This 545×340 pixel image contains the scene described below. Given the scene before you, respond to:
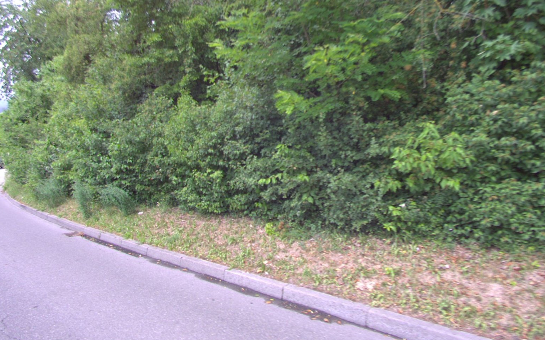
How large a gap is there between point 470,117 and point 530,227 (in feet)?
4.01

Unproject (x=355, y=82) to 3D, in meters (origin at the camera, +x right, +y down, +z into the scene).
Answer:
(1.04, -1.08, 4.45)

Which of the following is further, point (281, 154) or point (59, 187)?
point (59, 187)

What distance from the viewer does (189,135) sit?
6.21m

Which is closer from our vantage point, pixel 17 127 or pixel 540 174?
pixel 540 174

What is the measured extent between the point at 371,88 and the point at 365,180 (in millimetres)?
1155

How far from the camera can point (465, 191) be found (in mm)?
3907

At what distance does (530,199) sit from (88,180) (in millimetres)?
9139

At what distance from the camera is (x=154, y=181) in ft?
25.9

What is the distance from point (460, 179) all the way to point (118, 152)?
6712 millimetres

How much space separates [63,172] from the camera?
34.6 ft

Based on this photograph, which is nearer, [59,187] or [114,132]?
[114,132]

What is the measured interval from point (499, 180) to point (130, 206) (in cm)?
702

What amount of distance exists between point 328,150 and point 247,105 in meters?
1.44

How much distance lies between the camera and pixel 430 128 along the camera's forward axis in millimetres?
4228

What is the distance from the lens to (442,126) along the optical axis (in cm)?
410

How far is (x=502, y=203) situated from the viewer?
3.65 m

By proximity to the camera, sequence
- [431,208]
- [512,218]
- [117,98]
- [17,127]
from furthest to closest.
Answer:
1. [17,127]
2. [117,98]
3. [431,208]
4. [512,218]

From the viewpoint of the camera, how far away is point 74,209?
9.64 metres

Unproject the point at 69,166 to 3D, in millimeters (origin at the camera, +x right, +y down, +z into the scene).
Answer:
(-6199, -95, 10415)

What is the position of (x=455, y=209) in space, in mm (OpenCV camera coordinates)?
(2063, 435, 4059)

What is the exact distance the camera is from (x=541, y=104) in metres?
3.47

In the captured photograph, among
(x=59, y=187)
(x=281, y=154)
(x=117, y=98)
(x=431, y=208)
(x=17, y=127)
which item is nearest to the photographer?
(x=431, y=208)
